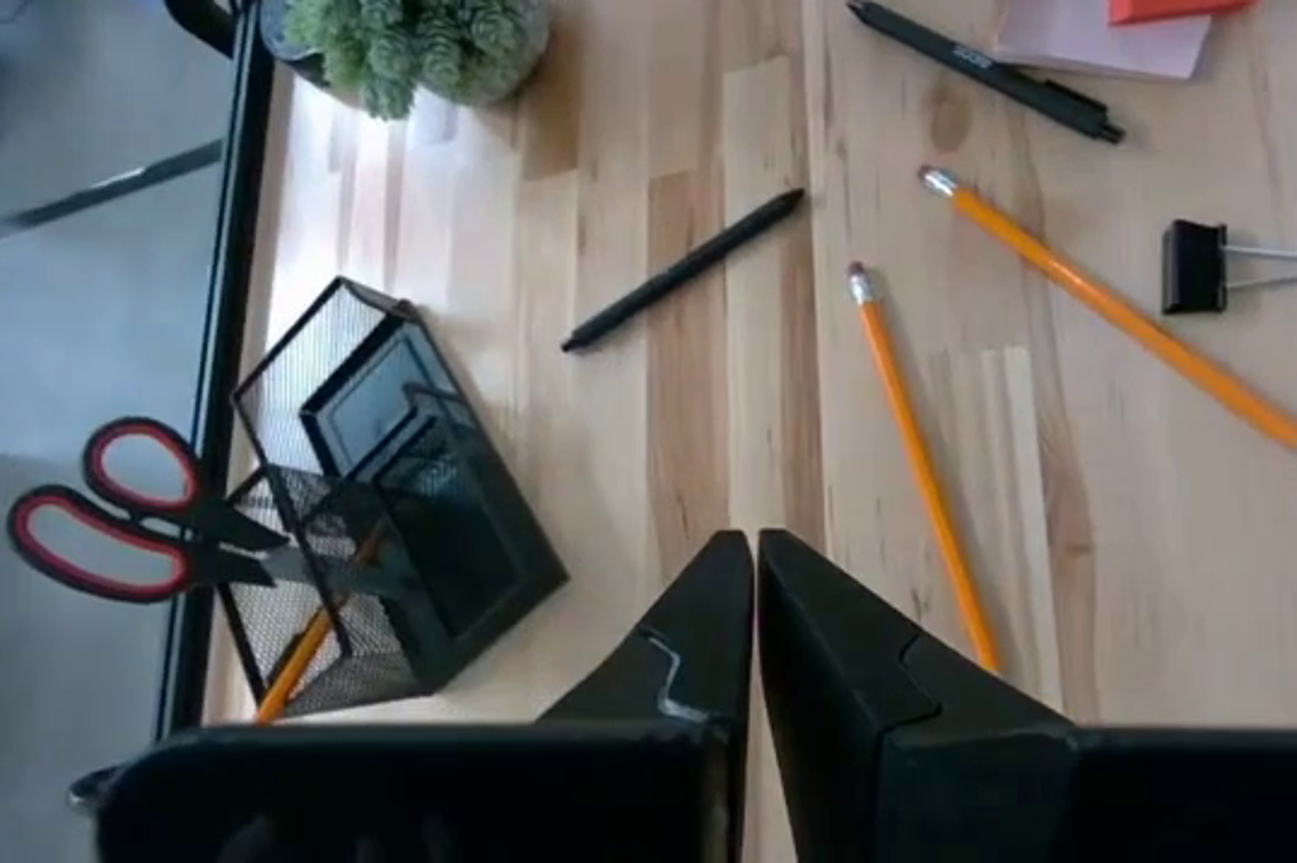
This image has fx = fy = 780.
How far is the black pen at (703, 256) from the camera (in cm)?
38.9
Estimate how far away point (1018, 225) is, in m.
0.323
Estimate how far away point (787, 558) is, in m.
0.093
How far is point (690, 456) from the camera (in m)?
0.371
